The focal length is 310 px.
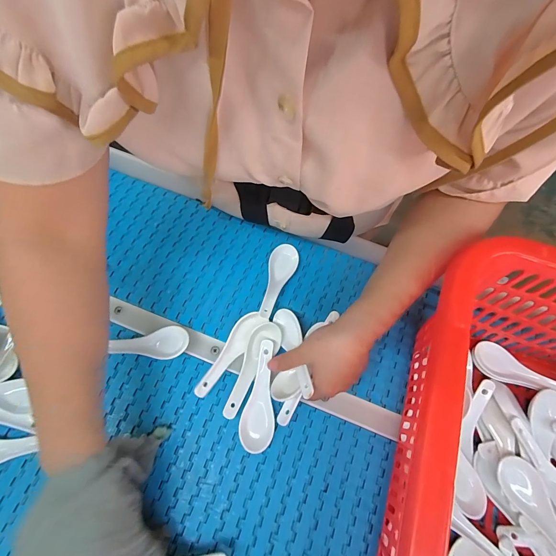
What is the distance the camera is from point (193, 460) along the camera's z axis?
0.362 meters

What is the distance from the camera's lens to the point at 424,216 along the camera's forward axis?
0.336 m

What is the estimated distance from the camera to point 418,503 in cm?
20.7

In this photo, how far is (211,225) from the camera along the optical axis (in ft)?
1.572

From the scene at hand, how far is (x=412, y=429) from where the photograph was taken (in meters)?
0.339

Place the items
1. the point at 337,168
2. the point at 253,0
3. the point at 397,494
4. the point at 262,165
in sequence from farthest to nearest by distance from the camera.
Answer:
the point at 397,494 > the point at 262,165 > the point at 337,168 > the point at 253,0

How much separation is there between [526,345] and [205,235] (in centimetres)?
45.6

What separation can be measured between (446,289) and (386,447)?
0.220m

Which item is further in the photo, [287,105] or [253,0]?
[287,105]

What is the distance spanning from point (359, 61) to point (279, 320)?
1.010 feet

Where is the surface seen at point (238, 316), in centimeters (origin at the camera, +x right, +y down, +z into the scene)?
(-5.5, 5.3, 42.6)

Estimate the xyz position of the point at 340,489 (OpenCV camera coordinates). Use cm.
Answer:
(7.2, 24.5, 35.6)

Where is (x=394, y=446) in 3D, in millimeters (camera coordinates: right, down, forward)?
(140, 203, 371)

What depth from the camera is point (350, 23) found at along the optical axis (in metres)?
0.159

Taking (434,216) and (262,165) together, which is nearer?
(262,165)

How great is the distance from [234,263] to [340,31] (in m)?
0.327

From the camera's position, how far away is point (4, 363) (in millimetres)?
372

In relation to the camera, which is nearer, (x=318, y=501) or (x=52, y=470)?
(x=52, y=470)

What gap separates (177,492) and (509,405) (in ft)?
1.302

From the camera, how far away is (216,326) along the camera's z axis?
420mm

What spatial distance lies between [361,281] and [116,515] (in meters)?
0.377

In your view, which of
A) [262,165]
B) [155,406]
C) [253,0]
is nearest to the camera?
[253,0]

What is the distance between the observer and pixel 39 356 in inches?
10.24
